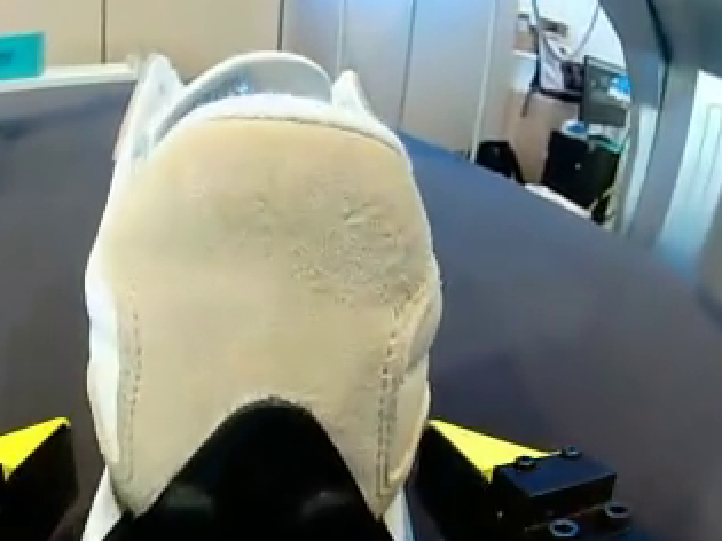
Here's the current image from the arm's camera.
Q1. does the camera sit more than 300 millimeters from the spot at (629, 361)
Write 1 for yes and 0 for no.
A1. 0

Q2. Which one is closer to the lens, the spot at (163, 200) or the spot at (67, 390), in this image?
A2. spot at (163, 200)

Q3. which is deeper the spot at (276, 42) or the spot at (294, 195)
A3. spot at (276, 42)

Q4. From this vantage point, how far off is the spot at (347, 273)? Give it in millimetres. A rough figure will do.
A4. 66

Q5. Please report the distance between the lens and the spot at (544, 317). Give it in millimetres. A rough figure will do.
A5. 271

